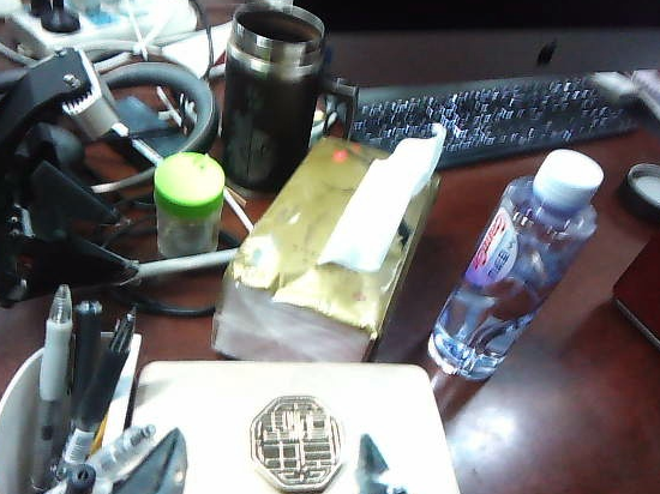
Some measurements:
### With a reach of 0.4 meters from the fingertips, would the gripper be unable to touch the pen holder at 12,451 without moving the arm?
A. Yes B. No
B

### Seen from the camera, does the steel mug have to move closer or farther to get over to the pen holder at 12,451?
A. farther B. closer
B

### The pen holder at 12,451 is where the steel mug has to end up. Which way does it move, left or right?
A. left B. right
A

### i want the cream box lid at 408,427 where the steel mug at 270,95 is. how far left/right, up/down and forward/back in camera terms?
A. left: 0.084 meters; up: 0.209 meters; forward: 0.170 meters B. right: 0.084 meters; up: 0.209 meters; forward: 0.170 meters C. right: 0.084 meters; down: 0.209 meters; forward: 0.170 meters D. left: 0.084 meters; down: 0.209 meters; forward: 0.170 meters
A

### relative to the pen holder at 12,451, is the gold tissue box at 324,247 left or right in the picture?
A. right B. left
A

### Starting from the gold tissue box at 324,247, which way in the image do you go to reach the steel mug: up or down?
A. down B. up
B

